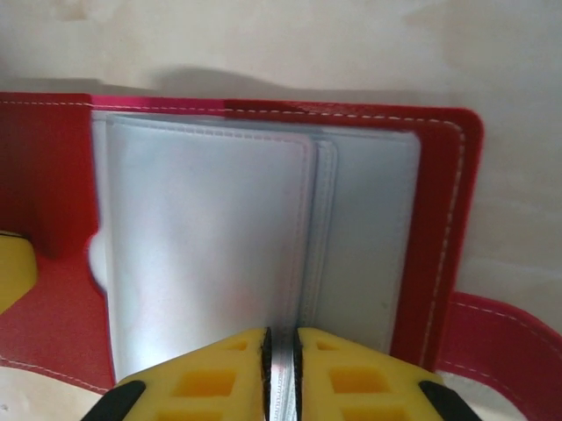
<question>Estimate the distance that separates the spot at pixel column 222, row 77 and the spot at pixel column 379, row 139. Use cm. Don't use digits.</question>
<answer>four centimetres</answer>
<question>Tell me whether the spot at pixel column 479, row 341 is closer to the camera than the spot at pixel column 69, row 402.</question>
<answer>yes</answer>
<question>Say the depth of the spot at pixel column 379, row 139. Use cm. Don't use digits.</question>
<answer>seven centimetres</answer>
